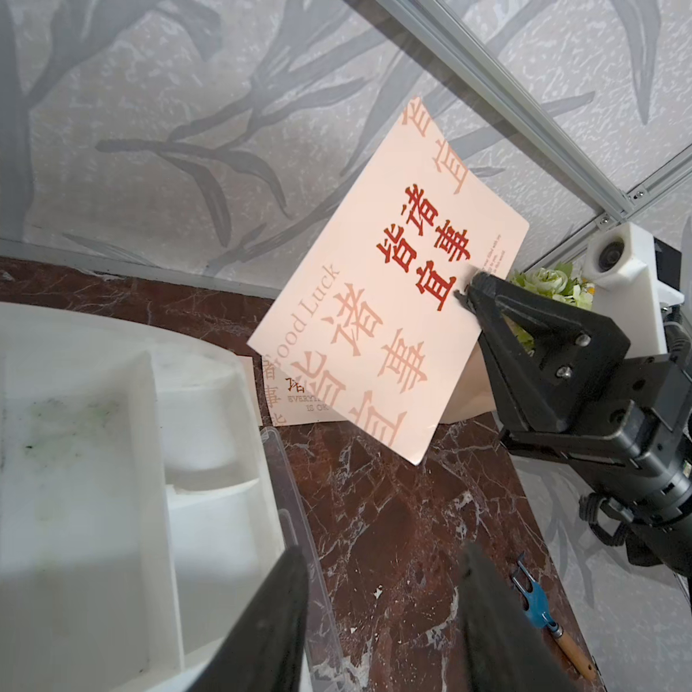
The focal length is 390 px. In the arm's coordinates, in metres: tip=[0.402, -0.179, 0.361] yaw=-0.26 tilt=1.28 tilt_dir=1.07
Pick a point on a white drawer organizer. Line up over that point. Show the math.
White drawer organizer: at (56, 527)
Where the gripper would land: (193, 631)
Error right in the image: about -0.068 m
Error up in the image: about 0.030 m
Image right, in the arm's axes = (cos(yaw), sin(yaw)) = (cos(-0.26), sin(-0.26)) = (0.966, -0.257)
Image up, in the arm's axes = (-sin(yaw), cos(yaw)) = (0.257, 0.966)
Move = error right * image right + error up * image up = -0.068 * (0.966, -0.257) + 0.030 * (0.257, 0.966) = (-0.058, 0.046) m
New position = tip + move = (0.402, -0.179) + (-0.058, 0.046) = (0.344, -0.133) m
Distance to move = sqrt((-0.058)^2 + 0.046^2) = 0.074 m
Already lined up (within 0.02 m)? 0.074 >= 0.02, so no
